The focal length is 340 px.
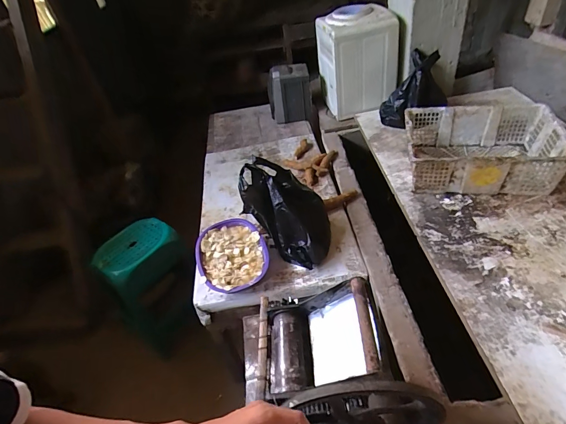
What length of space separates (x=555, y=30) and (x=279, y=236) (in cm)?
158.3

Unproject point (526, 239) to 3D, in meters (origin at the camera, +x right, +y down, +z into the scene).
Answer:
(0.719, 0.082, 1.005)

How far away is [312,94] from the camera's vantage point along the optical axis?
205.7 cm

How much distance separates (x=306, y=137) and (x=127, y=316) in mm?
1237

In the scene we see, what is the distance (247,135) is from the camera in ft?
5.956

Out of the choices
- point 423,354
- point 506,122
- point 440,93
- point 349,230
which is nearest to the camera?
point 423,354

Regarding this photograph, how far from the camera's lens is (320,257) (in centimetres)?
106.9

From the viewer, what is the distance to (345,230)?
118.2cm

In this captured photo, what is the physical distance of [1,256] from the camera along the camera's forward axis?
1.617 meters

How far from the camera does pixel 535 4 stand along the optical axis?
4.822 ft

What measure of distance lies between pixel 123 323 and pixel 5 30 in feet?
4.467

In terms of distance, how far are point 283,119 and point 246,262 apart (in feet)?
3.126

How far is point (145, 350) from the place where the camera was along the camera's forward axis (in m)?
1.621

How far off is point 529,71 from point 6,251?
259.1 cm

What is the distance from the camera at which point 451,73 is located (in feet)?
5.279

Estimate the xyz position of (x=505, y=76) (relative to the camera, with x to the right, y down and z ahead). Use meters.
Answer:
(1.103, -0.672, 1.682)

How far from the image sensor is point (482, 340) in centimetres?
80.2

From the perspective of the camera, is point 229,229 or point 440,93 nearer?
point 229,229

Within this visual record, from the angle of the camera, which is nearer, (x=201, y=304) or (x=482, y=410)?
(x=482, y=410)

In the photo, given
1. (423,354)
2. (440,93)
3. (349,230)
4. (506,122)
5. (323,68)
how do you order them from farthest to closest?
(323,68) → (440,93) → (506,122) → (349,230) → (423,354)

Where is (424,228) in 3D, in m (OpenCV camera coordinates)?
(0.455, 0.052, 1.091)

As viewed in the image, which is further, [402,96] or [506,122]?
[402,96]

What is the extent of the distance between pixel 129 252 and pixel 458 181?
1.241 meters
